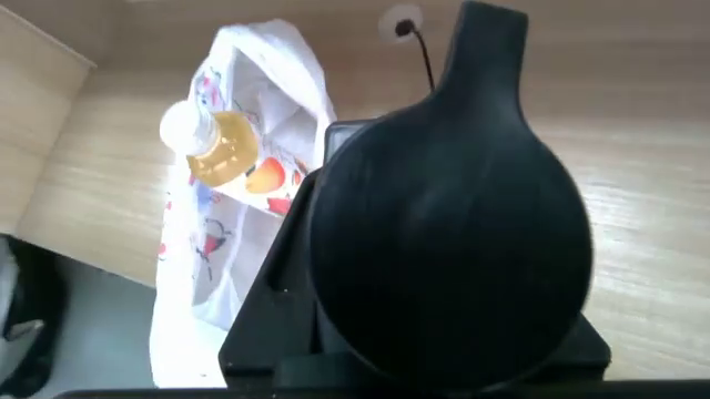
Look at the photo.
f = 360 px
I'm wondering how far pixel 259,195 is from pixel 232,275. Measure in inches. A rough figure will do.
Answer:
About 5 inches.
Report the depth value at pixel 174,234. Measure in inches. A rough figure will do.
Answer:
About 14 inches.
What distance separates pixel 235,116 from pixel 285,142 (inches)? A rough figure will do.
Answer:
About 6 inches.
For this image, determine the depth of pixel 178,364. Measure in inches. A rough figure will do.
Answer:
About 12 inches.
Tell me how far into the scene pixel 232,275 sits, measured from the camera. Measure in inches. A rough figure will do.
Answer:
About 17 inches.
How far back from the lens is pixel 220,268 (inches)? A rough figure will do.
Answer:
About 17 inches.
